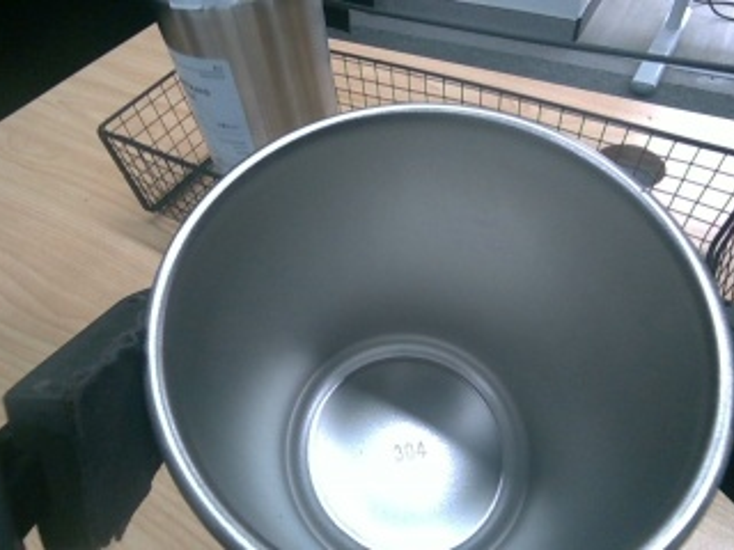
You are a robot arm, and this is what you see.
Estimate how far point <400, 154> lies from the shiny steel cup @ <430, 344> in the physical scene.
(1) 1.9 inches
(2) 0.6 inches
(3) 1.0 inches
(1)
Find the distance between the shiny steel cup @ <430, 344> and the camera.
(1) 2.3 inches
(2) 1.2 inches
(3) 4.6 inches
(3)
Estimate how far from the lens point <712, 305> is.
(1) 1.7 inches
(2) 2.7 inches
(2)
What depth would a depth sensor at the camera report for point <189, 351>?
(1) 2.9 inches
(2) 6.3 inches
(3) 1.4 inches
(1)
